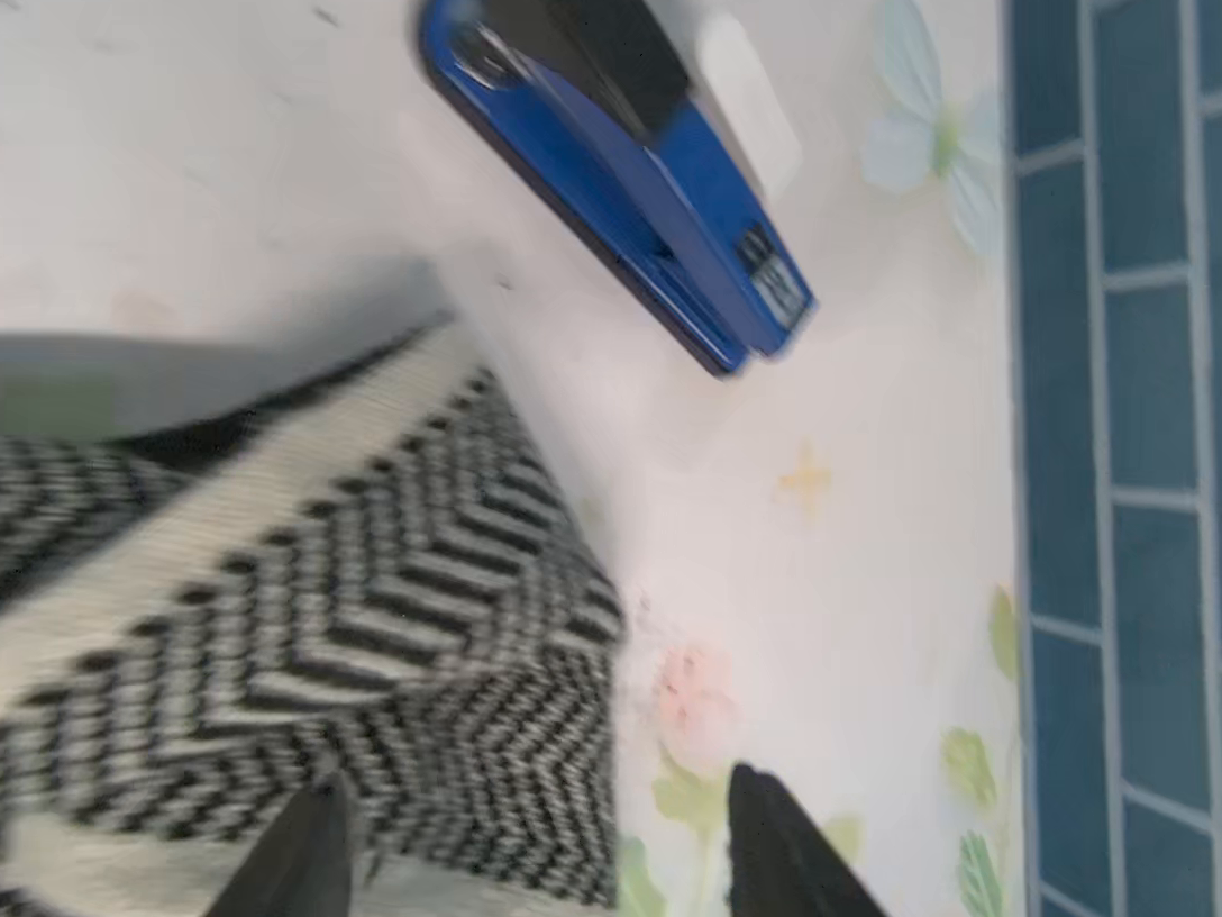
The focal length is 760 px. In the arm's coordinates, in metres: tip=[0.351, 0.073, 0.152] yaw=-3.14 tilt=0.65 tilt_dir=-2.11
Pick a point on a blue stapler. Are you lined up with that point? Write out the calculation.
Blue stapler: at (621, 135)
Where the gripper would land if lowered straight down: (389, 645)
Offset right in the image ~ 0.065 m
Offset up in the image ~ 0.121 m
Image right, in the arm's axes = (cos(yaw), sin(yaw)) = (cos(-3.14), sin(-3.14)) = (-1.000, -0.002)
Image up, in the arm's axes = (-sin(yaw), cos(yaw)) = (0.002, -1.000)
Move = offset right * image right + offset up * image up = 0.065 * (-1.000, -0.002) + 0.121 * (0.002, -1.000) = (-0.065, -0.121) m
New position = tip + move = (0.351, 0.073) + (-0.065, -0.121) = (0.286, -0.048) m
Length of the move = sqrt((-0.065)**2 + (-0.121)**2) = 0.137 m
Lined up (within 0.02 m)? 0.137 >= 0.02, so no
